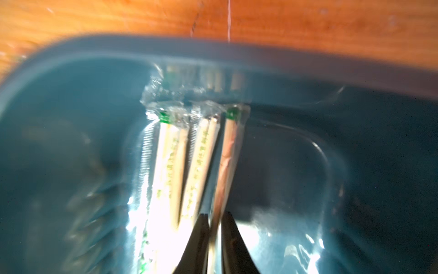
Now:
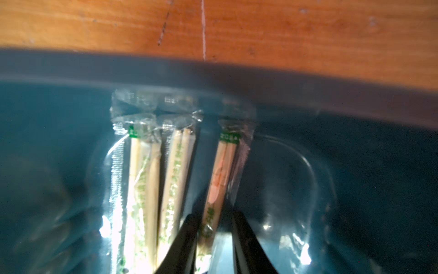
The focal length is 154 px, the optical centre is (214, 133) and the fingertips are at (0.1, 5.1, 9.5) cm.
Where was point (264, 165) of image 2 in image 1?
[281, 153]
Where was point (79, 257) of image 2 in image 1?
[110, 227]
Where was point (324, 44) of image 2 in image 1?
[343, 42]
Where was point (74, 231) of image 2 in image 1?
[107, 202]
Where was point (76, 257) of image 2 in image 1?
[107, 226]
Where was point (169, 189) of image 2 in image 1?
[193, 172]
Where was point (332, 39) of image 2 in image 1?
[351, 37]
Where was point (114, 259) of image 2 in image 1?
[139, 232]
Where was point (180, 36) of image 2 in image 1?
[208, 34]
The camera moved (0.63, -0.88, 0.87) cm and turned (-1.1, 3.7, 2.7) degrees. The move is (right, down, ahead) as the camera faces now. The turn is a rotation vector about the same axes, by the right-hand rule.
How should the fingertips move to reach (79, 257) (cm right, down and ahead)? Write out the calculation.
Same point in image 1: (110, 227)
Lens distortion: small
With the camera's turn undone = (110, 227) rotated by (1.1, -3.7, -2.7) degrees = (101, 232)
Disparity in y = 232 - 257 = -25 px
Pixels from centre = 232 - 133 = 99 px
Depth = (focal length * move down - pixels from centre * move ahead) / disparity = (154 * (-0.88) - 99 * 0.87) / (-25) = (-135.52 - 86.13) / (-25) = -221.65 / (-25) = 8.9 cm
Right of the camera ~ -7.8 cm
Down from the camera ~ 6.7 cm
From the fingertips = (right, down, depth) - fingertips = (-7.8, 6.7, 8.9) - (0.1, 5.1, 9.5) = (-7.9, 1.6, -0.6) cm
Between the fingers? no
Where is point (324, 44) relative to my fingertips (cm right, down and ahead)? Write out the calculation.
Same point in image 1: (343, 42)
Lens distortion: small
With the camera's turn undone = (343, 42) rotated by (1.1, -3.7, -2.7) degrees = (324, 37)
Disparity in y = 37 - 44 = -7 px, too small to triangulate
Estimated depth ~ 8.6 cm
Right of the camera ~ 6.2 cm
Down from the camera ~ -4.7 cm
From the fingertips = (right, down, depth) - fingertips = (6.2, -4.7, 8.6) - (0.1, 5.1, 9.5) = (6.1, -9.8, -0.9) cm
Between the fingers? no
